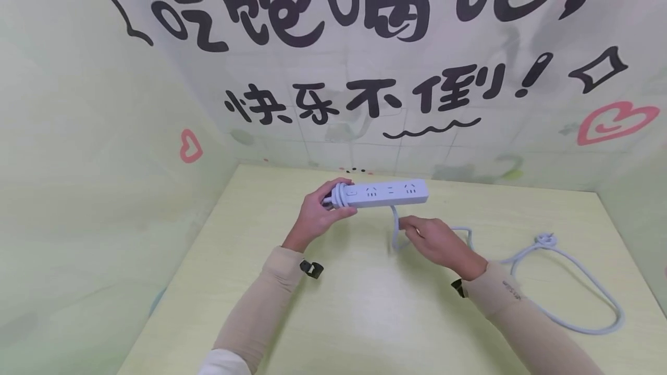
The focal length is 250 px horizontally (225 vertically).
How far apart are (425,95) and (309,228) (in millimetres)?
352

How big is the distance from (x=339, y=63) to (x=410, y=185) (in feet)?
0.908

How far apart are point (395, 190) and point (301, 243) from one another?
0.199 metres

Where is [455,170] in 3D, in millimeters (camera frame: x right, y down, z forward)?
(298, -44, 661)

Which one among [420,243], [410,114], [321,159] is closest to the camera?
[420,243]

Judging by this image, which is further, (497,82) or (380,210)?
(380,210)

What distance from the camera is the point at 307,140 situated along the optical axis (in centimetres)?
63.9

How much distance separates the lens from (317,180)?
72.5 centimetres

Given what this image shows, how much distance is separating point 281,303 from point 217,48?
0.504 m

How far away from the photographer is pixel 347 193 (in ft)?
1.517

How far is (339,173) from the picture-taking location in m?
0.743

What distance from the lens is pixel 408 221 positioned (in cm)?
47.0

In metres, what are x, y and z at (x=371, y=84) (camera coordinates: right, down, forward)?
(0.056, -0.212, 0.471)

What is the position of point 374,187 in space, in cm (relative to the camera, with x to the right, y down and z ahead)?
(5.9, 0.3, 46.7)

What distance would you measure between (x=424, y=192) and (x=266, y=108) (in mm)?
389

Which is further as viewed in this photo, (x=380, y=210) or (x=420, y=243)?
(x=380, y=210)

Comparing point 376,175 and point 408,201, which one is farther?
point 376,175

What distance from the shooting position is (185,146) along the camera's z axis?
0.543 metres

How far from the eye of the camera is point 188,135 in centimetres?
54.6

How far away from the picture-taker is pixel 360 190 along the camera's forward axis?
18.25 inches

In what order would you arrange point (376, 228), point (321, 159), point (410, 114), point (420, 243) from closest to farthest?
1. point (420, 243)
2. point (410, 114)
3. point (376, 228)
4. point (321, 159)

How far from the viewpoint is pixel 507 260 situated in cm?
55.7

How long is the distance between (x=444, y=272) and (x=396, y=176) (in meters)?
0.304
